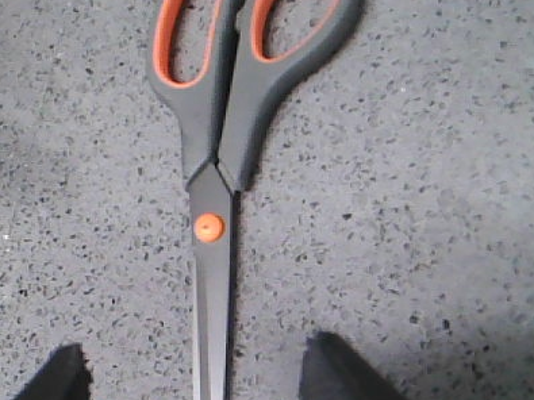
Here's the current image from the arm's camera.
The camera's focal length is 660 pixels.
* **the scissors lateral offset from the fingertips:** 1.1 centimetres to the right
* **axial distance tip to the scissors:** 14.0 centimetres
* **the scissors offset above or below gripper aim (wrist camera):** 2.0 centimetres up
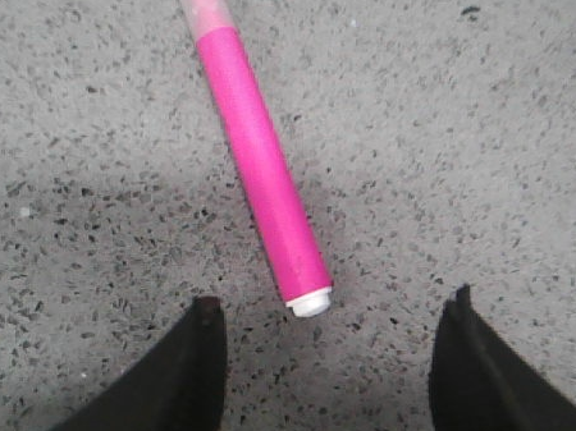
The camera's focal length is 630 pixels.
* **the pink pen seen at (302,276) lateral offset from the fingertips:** 0.9 centimetres to the left
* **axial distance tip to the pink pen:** 7.2 centimetres
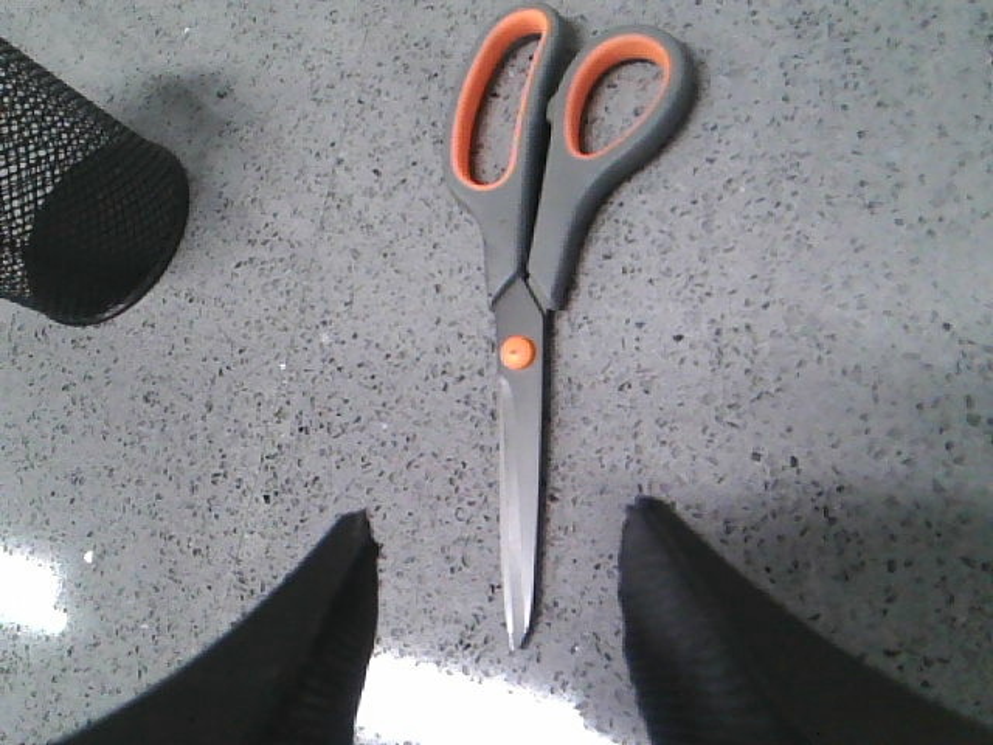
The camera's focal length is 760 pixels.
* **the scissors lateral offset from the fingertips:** 1.1 centimetres to the right
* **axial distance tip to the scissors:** 13.8 centimetres
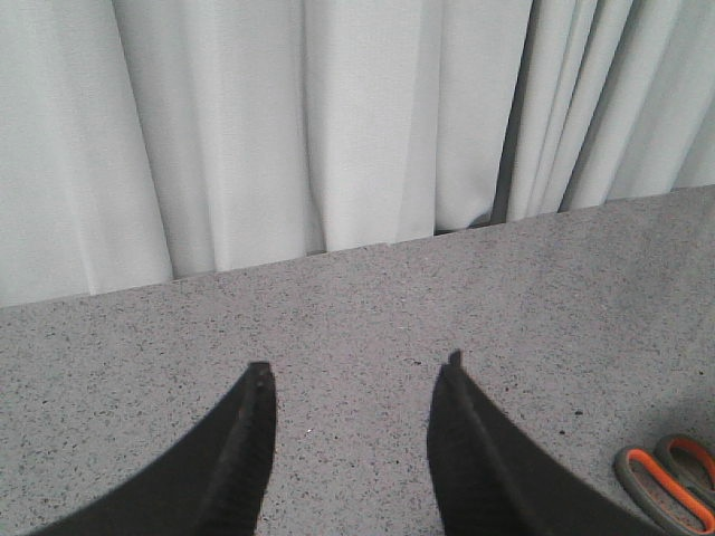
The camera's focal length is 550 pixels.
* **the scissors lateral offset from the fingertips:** 23.2 centimetres to the right
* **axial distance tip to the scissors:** 19.4 centimetres
